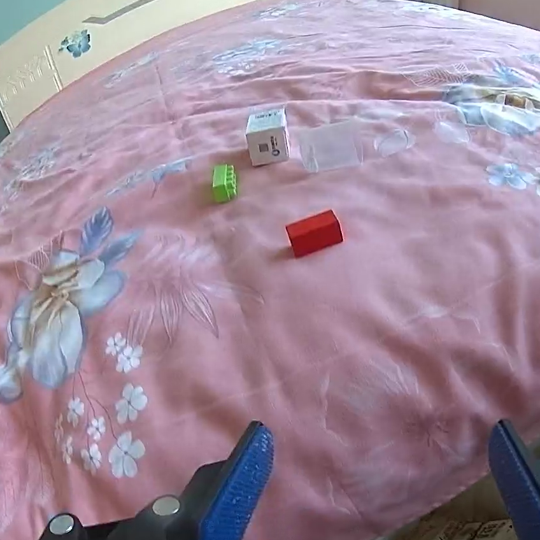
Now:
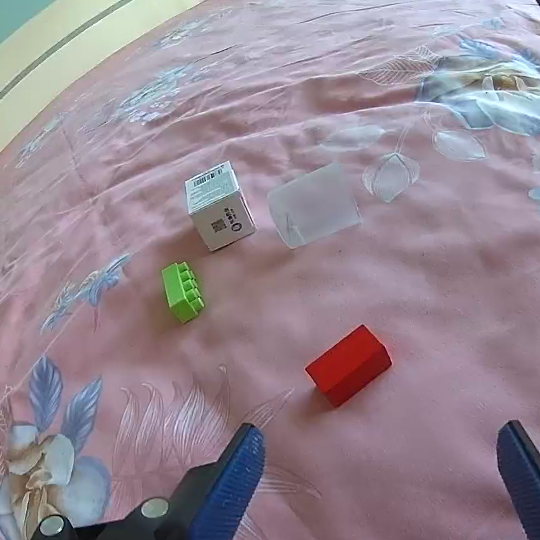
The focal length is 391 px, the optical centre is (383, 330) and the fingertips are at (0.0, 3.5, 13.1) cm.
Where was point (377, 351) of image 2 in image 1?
[333, 223]
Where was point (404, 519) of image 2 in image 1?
[310, 323]
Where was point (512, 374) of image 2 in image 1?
[421, 261]
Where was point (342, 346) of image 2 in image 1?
[312, 218]
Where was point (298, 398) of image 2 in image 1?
[275, 249]
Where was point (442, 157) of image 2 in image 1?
[435, 137]
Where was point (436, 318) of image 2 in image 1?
[383, 222]
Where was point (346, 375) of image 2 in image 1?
[307, 231]
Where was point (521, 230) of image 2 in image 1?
[467, 185]
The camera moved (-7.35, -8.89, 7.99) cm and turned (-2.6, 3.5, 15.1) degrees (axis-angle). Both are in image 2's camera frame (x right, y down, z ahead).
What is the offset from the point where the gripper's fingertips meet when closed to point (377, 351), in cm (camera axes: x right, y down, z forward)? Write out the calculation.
In image 1: (333, 223)
Lens distortion: small
Without the rotation = (333, 223) rotated by (2.6, -3.5, -15.1) degrees = (279, 223)
Disparity in y = 223 - 351 = -128 px
Pixels from centre = 223 - 330 = -107 px
Depth = (focal length × move down - pixels from centre × move ahead) / disparity = (391 × (-8.89) - (-107) × 7.99) / (-128) = (-3475.99 - (-854.93)) / (-128) = -2621.06 / (-128) = 20.5 cm
Right of the camera = (x - centre x) × depth / focal length = (377 - 383) × 20.5 / 391 = -0.3 cm
Down from the camera = (y - centre y) × depth / focal length = (351 - 330) × 20.5 / 391 = 1.1 cm
From the fingertips = (right, down, depth) - fingertips = (-0.3, 1.1, 20.5) - (0.0, 3.5, 13.1) = (-0.3, -2.4, 7.4) cm
Would the fingertips close on that exact spot? no
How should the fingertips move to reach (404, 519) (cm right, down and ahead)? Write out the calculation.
In image 1: (310, 323)
Lens distortion: too large to triangulate
Estimated depth ≈ 16.8 cm
Right of the camera ≈ 1.0 cm
Down from the camera ≈ 8.9 cm
From the fingertips = (right, down, depth) - fingertips = (1.0, 8.9, 16.8) - (0.0, 3.5, 13.1) = (1.0, 5.4, 3.7) cm
Would the fingertips close on that exact spot? no
